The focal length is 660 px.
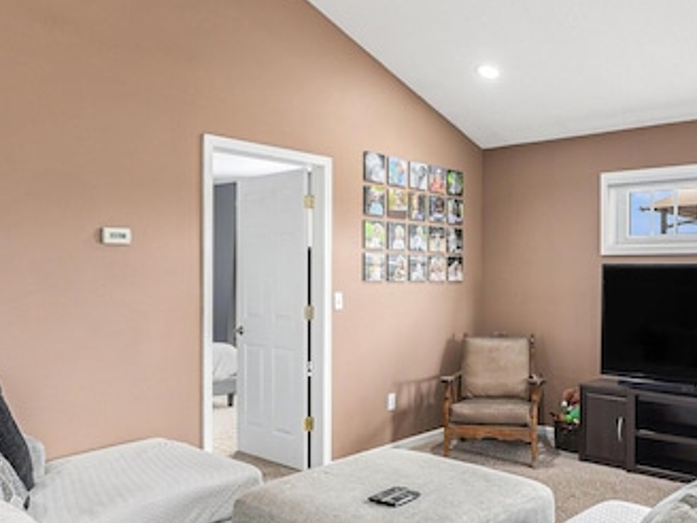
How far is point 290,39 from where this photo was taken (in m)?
4.21

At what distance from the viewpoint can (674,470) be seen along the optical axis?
397 cm

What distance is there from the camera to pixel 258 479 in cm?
304

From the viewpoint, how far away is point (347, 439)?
14.8 feet

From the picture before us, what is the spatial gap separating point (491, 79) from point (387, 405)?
2.45 metres

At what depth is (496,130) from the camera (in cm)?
525

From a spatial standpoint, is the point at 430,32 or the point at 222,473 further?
the point at 430,32

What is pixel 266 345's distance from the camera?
486 cm

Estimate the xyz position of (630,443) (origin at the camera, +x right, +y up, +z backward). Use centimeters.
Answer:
(190, -123, -416)

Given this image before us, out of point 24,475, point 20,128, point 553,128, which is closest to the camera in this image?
point 24,475

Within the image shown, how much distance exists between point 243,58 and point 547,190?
2.58 m

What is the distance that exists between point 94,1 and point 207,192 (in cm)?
106

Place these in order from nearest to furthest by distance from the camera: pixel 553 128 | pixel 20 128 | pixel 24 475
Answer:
pixel 24 475 → pixel 20 128 → pixel 553 128

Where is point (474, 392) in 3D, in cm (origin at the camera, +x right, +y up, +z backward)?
(98, -99, -488)

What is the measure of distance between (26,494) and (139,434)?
972 millimetres

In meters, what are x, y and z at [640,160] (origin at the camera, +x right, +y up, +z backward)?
(2.18, 0.75, -4.62)

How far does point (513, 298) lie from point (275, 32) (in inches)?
109

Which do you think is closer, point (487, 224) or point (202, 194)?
point (202, 194)

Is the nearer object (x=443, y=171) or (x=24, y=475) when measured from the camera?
(x=24, y=475)

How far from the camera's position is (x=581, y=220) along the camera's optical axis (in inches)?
195

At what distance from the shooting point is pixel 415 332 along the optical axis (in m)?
5.00

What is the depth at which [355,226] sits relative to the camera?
4593 millimetres

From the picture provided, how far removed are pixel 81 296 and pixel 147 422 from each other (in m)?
0.74
